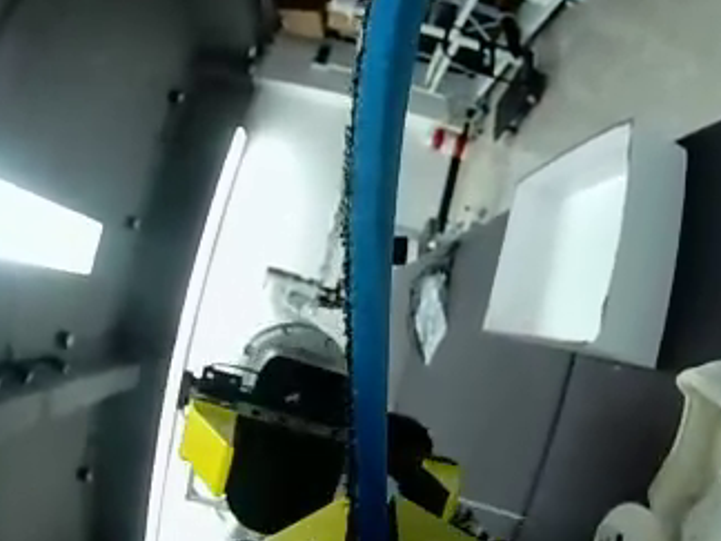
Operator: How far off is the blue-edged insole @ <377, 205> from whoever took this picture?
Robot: The blue-edged insole @ <377, 205> sits about 73 millimeters away.
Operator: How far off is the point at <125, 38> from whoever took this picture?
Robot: The point at <125, 38> sits about 3382 millimeters away.
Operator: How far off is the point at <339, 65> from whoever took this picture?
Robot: The point at <339, 65> sits about 5059 millimeters away.
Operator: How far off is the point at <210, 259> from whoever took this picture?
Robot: The point at <210, 259> sits about 4766 millimeters away.
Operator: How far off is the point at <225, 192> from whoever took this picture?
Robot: The point at <225, 192> sits about 4829 millimeters away.
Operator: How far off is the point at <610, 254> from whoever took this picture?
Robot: The point at <610, 254> sits about 637 millimeters away.
